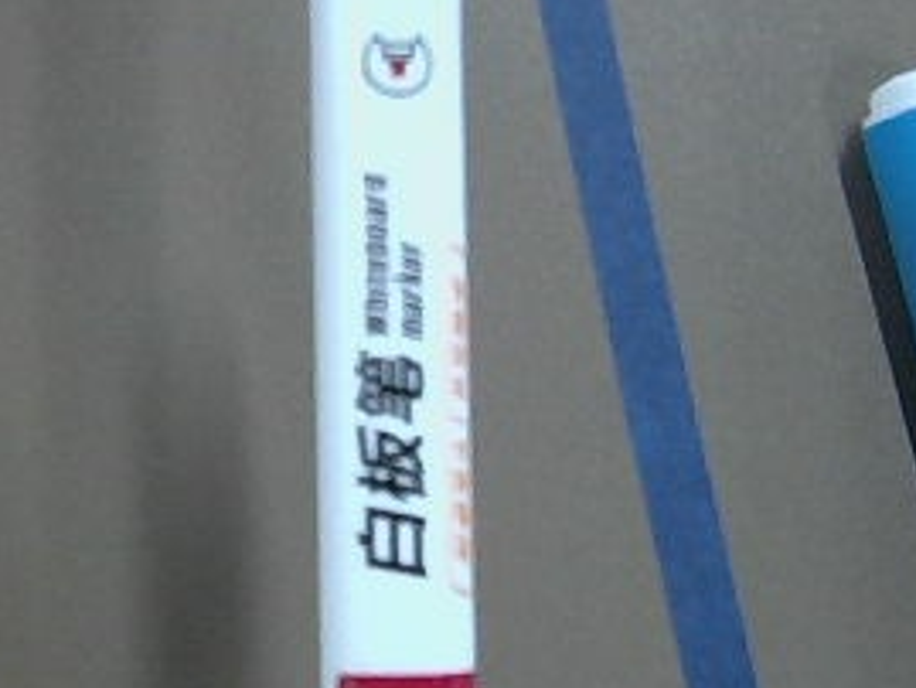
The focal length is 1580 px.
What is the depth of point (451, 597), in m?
0.14
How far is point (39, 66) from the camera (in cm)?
23.3
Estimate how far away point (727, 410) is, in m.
0.23
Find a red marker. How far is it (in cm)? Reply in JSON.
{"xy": [389, 294], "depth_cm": 14.5}
